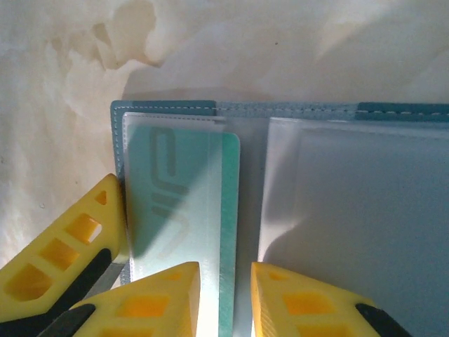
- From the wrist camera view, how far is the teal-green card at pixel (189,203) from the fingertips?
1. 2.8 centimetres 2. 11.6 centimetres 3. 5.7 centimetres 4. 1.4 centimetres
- 1.
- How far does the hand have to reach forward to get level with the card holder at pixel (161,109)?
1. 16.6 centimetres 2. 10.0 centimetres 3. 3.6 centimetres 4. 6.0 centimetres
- 3.
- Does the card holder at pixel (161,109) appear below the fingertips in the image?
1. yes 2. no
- 2.
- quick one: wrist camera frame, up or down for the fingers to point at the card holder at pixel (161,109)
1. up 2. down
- 1.
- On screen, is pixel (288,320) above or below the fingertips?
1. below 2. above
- 1.
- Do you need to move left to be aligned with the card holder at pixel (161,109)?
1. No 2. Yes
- 2.
